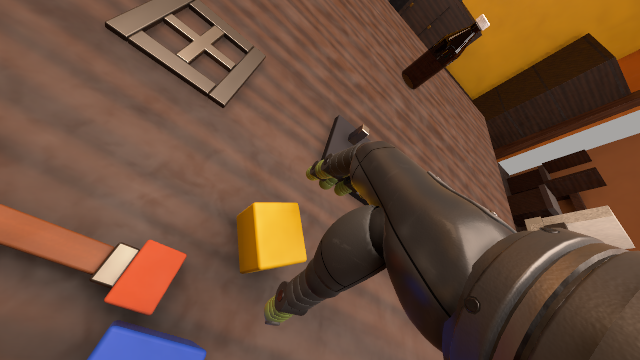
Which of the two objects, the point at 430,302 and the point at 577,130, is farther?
the point at 577,130

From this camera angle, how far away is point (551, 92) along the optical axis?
112.47 inches

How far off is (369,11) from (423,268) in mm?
891

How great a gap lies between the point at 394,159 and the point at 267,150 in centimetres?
22.1

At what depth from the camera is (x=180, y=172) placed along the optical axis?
0.766ft

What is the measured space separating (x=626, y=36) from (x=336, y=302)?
496.5 centimetres

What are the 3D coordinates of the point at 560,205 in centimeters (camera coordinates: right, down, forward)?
(340.5, 36.1, 330.3)

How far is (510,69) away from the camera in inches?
136.22

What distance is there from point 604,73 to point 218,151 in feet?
13.670

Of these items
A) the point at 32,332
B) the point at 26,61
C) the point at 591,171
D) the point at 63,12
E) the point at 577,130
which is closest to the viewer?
the point at 32,332

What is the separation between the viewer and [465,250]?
6.7cm

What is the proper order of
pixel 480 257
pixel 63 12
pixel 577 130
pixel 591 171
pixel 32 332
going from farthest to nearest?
pixel 577 130, pixel 591 171, pixel 63 12, pixel 32 332, pixel 480 257

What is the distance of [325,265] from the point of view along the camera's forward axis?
4.29 inches

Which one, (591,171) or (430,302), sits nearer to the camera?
(430,302)

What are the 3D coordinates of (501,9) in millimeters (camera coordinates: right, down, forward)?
(2314, -2174, 2975)

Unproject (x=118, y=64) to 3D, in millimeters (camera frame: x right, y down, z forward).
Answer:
(-204, -117, 237)

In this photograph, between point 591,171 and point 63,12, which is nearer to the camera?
point 63,12

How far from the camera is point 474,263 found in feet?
0.212

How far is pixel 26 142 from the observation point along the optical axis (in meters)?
0.177

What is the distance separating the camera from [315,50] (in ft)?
1.537

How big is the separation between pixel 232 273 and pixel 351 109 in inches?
14.36

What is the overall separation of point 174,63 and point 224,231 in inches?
7.83

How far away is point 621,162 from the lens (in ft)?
9.975
